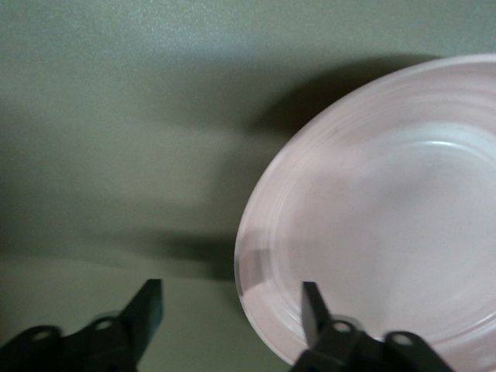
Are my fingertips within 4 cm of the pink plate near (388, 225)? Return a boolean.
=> false
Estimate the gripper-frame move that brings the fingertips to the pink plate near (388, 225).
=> 8.9 cm right, 4.1 cm up and 1.0 cm forward
